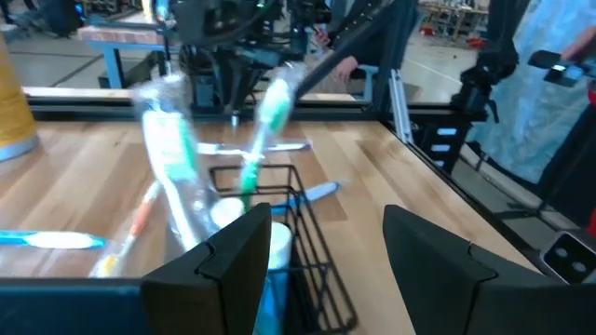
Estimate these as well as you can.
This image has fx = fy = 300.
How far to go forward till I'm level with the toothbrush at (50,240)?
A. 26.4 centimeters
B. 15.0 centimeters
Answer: B.
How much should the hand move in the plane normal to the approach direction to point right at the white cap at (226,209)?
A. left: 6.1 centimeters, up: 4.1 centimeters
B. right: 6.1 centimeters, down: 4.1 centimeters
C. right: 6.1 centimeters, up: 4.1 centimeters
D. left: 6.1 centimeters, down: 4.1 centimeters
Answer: D.
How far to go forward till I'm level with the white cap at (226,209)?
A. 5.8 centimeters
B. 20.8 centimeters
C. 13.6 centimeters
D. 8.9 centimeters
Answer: D.
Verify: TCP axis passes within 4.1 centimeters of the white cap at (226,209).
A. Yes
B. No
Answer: B.
